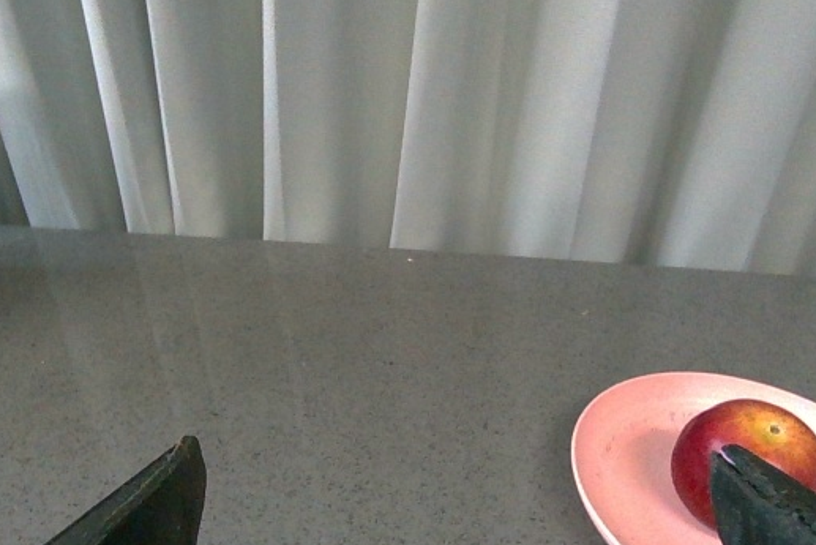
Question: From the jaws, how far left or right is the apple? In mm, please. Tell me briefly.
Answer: Close to 207 millimetres right.

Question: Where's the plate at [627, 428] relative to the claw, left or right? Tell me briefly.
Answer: Going by the photo, right.

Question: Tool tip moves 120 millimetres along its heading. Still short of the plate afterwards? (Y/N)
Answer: Y

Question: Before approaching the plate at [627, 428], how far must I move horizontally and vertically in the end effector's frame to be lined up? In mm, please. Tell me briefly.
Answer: The gripper should go 163 millimetres right and 223 millimetres down.

